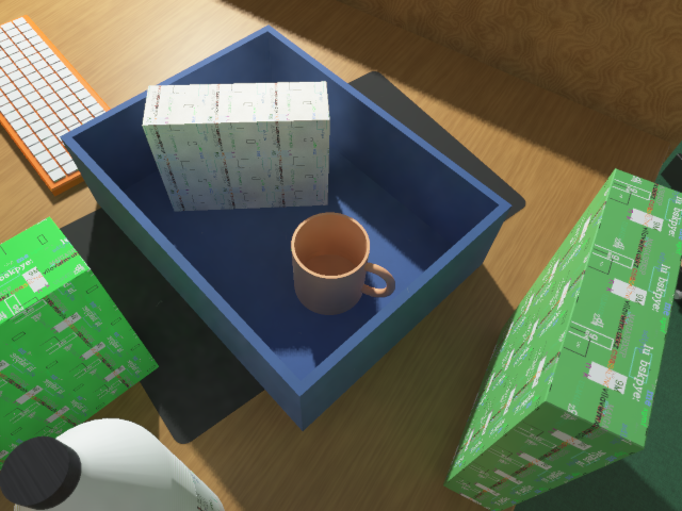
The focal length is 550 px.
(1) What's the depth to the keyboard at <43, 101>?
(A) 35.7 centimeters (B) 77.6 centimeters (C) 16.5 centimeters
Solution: (B) 77.6 centimeters
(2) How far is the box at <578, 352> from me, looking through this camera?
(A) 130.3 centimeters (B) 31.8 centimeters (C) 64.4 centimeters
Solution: (B) 31.8 centimeters
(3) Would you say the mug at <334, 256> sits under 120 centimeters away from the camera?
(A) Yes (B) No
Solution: (A) Yes
